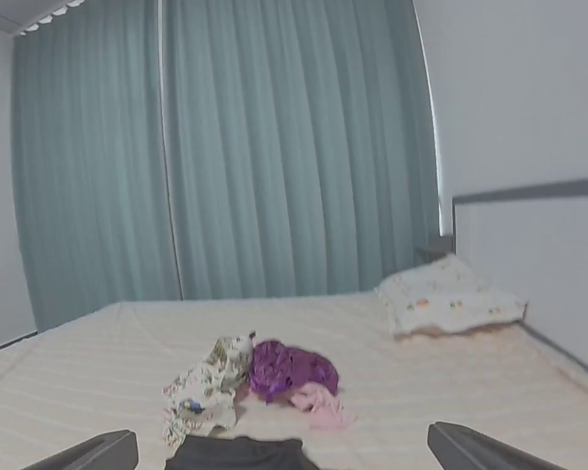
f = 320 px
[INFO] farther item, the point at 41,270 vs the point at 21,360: point at 41,270
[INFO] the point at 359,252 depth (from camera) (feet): 6.4
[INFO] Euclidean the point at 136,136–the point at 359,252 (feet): 5.6
